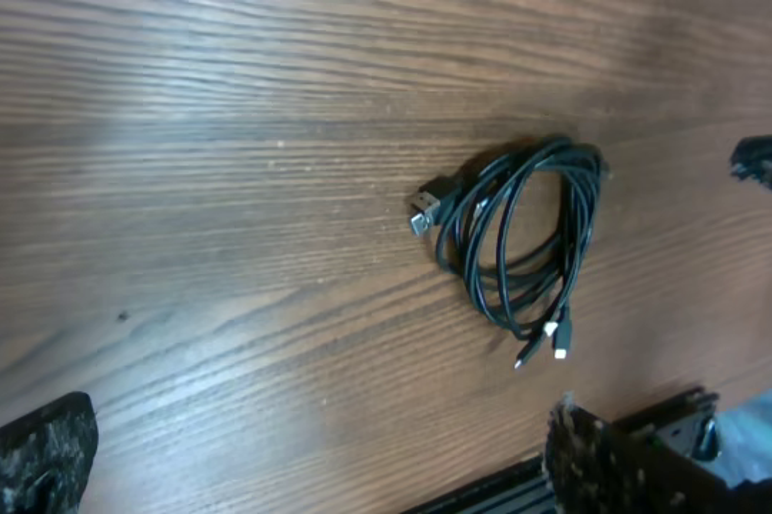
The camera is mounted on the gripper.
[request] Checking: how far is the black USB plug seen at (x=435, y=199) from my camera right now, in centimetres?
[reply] Maybe 26.7 cm.
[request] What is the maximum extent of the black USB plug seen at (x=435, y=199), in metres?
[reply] Probably 0.037 m.
